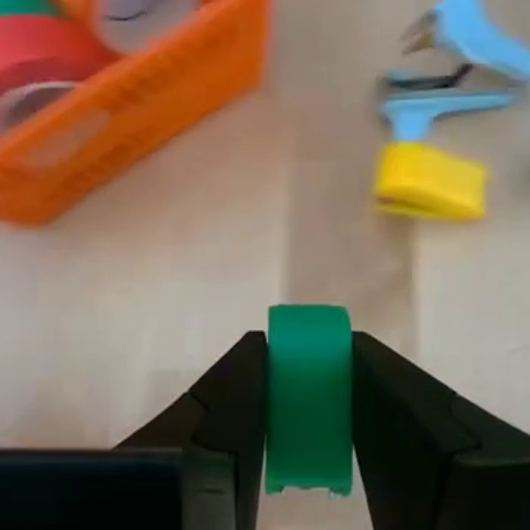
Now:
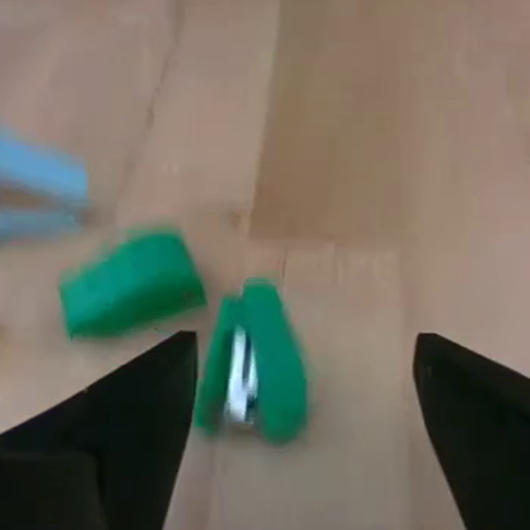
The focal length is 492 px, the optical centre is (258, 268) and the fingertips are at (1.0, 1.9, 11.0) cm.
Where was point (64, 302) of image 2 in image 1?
out of view
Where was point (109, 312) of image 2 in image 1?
out of view
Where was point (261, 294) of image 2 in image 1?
out of view
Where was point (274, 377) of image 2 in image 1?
out of view
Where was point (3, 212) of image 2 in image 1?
[454, 96]
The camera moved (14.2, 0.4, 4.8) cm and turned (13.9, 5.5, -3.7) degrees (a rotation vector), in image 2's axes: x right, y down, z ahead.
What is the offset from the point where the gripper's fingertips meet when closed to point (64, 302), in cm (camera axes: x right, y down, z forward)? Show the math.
In image 1: out of view, so can't triangulate
Depth by eye ≈ 13.1 cm
Right of the camera = (x - centre x) · depth / focal length = (64 - 258) · 13.1 / 492 = -5.2 cm
Down from the camera = (y - centre y) · depth / focal length = (302 - 268) · 13.1 / 492 = 0.9 cm
Offset = (right, down, depth) - fingertips = (-5.2, 0.9, 13.1) - (1.0, 1.9, 11.0) = (-6.2, -1.0, 2.1) cm
If I closed now, would that point be between the fingertips? no
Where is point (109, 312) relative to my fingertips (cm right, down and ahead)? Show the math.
In image 1: out of view, so can't triangulate
Depth by eye ≈ 12.7 cm
Right of the camera = (x - centre x) · depth / focal length = (109 - 258) · 12.7 / 492 = -3.8 cm
Down from the camera = (y - centre y) · depth / focal length = (312 - 268) · 12.7 / 492 = 1.1 cm
Offset = (right, down, depth) - fingertips = (-3.8, 1.1, 12.7) - (1.0, 1.9, 11.0) = (-4.8, -0.8, 1.7) cm
If I closed now, would that point be between the fingertips? no
